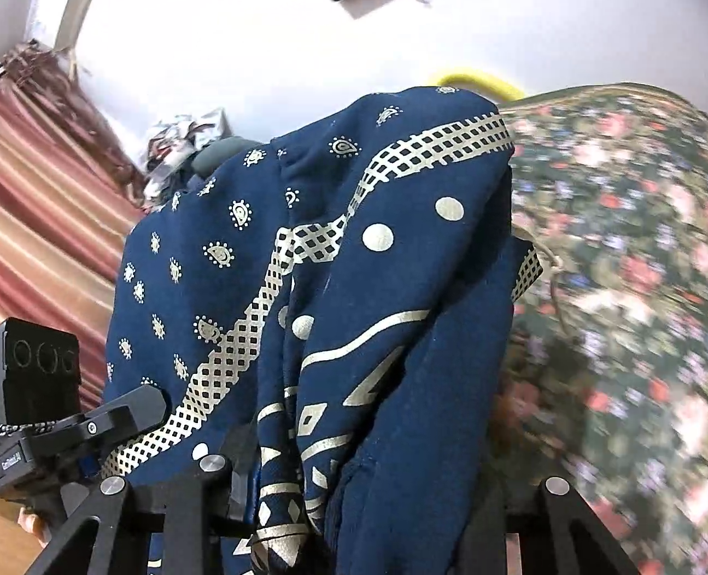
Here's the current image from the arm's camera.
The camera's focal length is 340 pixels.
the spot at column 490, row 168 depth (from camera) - 9 centimeters
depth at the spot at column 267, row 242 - 12 centimeters
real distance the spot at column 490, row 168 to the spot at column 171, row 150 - 161 centimeters
